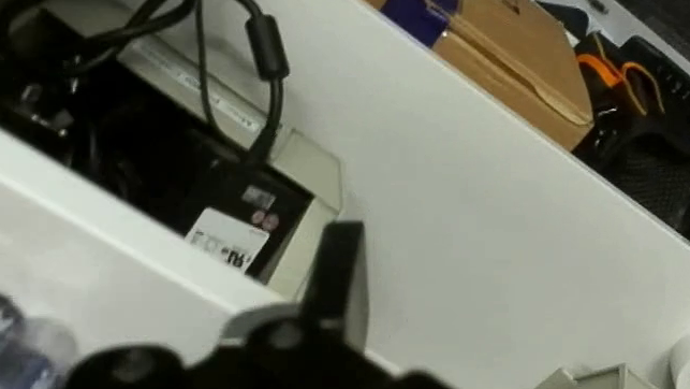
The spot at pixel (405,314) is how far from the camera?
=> It's 67 cm away.
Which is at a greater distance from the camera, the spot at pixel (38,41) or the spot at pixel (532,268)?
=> The spot at pixel (532,268) is deeper.
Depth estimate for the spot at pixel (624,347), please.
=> Its depth is about 65 cm.
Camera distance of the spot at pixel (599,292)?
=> About 63 cm.
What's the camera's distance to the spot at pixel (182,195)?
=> 47 cm or so.
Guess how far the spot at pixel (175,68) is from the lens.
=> Around 50 cm.
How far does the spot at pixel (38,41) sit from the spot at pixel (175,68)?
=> It's about 7 cm.
